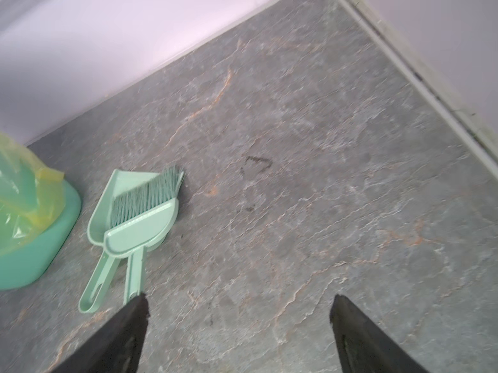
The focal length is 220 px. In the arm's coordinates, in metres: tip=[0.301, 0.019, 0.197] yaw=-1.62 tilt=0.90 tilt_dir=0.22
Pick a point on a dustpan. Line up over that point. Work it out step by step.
Dustpan: at (104, 206)
Where the gripper would land: (285, 289)
Error right in the picture ≈ -0.291 m
Error up in the picture ≈ 0.118 m
Picture right, in the arm's axes = (cos(yaw), sin(yaw)) = (cos(-1.62), sin(-1.62)) = (-0.049, -0.999)
Picture up, in the arm's axes = (-sin(yaw), cos(yaw)) = (0.999, -0.049)
Move = error right × picture right + error up × picture up = -0.291 × (-0.049, -0.999) + 0.118 × (0.999, -0.049) = (0.132, 0.285) m
Target = tip + move = (0.301, 0.019) + (0.132, 0.285) = (0.433, 0.304) m
Length of the move = √(0.132² + 0.285²) = 0.314 m
Lined up already (within 0.02 m)? 0.314 ≥ 0.02, so no
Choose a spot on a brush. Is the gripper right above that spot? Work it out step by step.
Brush: at (140, 233)
Where the gripper would land: (285, 289)
Error right in the picture ≈ -0.192 m
Error up in the picture ≈ 0.068 m
Picture right, in the arm's axes = (cos(yaw), sin(yaw)) = (cos(-1.62), sin(-1.62)) = (-0.049, -0.999)
Picture up, in the arm's axes = (-sin(yaw), cos(yaw)) = (0.999, -0.049)
Move = error right × picture right + error up × picture up = -0.192 × (-0.049, -0.999) + 0.068 × (0.999, -0.049) = (0.077, 0.188) m
Target = tip + move = (0.301, 0.019) + (0.077, 0.188) = (0.378, 0.207) m
Length of the move = √(0.077² + 0.188²) = 0.203 m
Lined up (within 0.02 m)? 0.203 ≥ 0.02, so no
